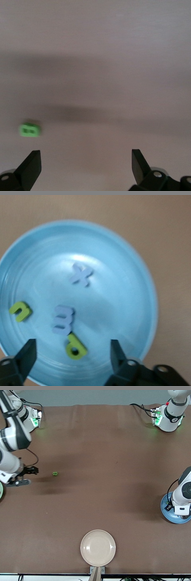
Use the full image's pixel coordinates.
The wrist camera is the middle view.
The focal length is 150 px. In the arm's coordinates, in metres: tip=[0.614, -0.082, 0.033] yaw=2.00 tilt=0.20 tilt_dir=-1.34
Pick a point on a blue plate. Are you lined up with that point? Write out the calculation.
Blue plate: pixel (113, 315)
Going straight down, the gripper lands at: (78, 341)
Offset right in the image ≈ 0.043 m
Offset up in the image ≈ 0.033 m
Image right, in the arm's axes = (cos(yaw), sin(yaw)) = (cos(2.00), sin(2.00)) = (-0.416, 0.909)
Image up, in the arm's axes = (-sin(yaw), cos(yaw)) = (-0.909, -0.416)
Move = offset right × image right + offset up × image up = 0.043 × (-0.416, 0.909) + 0.033 × (-0.909, -0.416) = (-0.048, 0.025) m
Target = tip + move = (0.614, -0.082) + (-0.048, 0.025) = (0.566, -0.057) m
Length of the move = √((-0.048)² + 0.025²) = 0.054 m
Lined up (within 0.02 m)? 0.054 ≥ 0.02, so no
